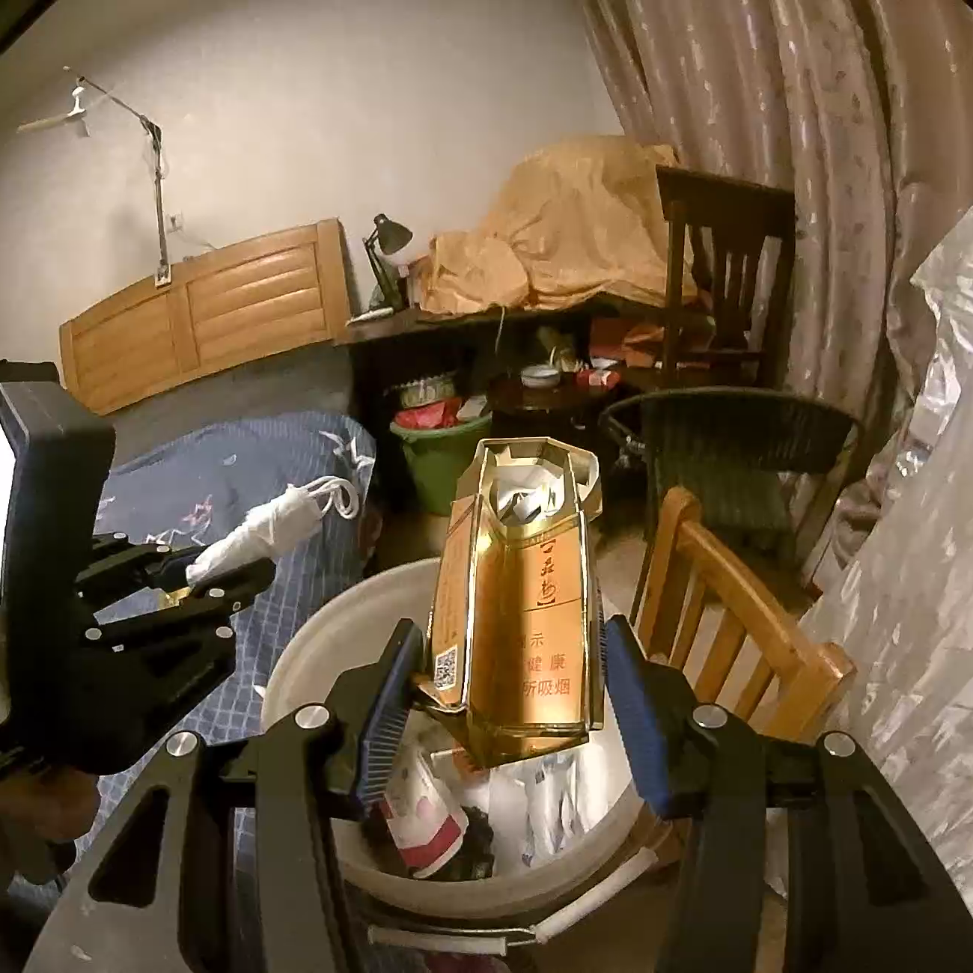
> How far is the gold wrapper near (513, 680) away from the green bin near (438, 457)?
About 49.9 in.
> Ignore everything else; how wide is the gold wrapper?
About 1.7 in.
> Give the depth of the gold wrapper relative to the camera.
About 4.3 in.
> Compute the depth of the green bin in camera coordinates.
About 52.9 in.
